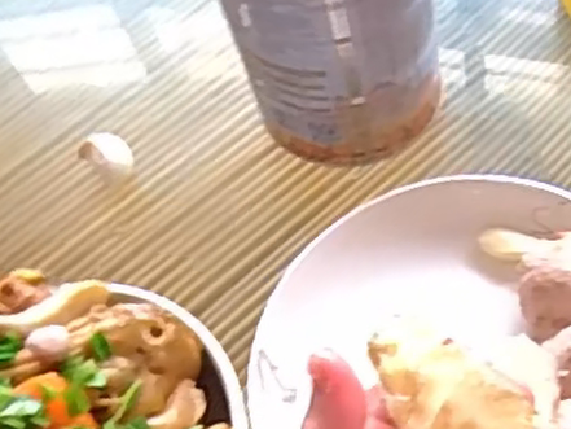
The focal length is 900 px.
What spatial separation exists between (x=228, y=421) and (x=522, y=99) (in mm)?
325

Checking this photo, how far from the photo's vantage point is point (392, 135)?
1.498ft

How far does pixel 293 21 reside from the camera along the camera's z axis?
400mm

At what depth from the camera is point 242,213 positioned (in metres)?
0.565

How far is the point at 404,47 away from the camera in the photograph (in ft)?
1.361

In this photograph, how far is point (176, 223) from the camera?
569 millimetres

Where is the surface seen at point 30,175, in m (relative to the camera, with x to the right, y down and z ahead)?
(-0.154, -0.023, 0.621)

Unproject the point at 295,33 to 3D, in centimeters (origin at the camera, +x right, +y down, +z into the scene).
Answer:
(0.7, -7.8, 40.5)

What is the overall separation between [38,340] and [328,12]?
0.171 meters

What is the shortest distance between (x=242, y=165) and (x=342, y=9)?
0.207 metres

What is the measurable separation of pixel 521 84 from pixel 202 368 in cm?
32.1

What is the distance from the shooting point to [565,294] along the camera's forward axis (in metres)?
0.363

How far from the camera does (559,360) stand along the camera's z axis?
1.141ft

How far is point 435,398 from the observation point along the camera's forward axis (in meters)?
0.252

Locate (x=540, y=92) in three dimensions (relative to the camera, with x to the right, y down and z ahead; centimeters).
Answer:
(16.4, -8.0, 56.3)

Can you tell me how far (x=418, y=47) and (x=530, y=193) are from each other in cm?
8.6

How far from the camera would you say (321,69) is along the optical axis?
41.5cm
